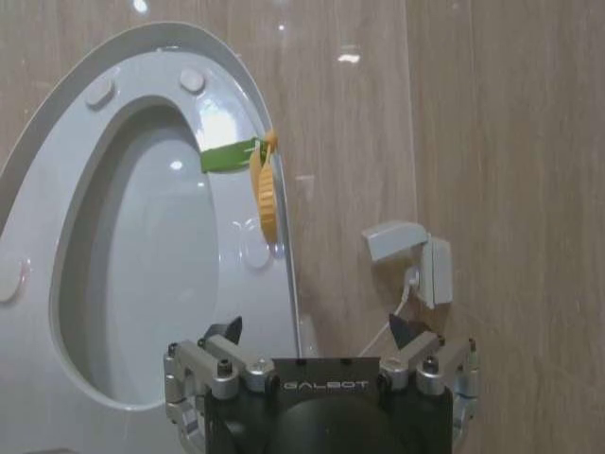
> With point column 490, row 122 as zero, what's the depth of point column 465, row 229? Use a full sentence.
Compared with point column 490, row 122, point column 465, row 229 is farther from the lens by 0.079 m.
> Taking 0.29 m as the threshold, is point column 61, row 114 beyond it from the camera?
yes
> Under 1.3 m from the camera, point column 358, row 208?
yes
> Please report the distance between the lens and point column 548, row 177. Answer in a sentence.
The distance from the camera to point column 548, row 177 comes out to 0.337 m.
> How far off is point column 464, row 225 from point column 548, row 177? Use a full sentence.
The segment joining point column 548, row 177 and point column 464, row 225 has a length of 0.182 m.
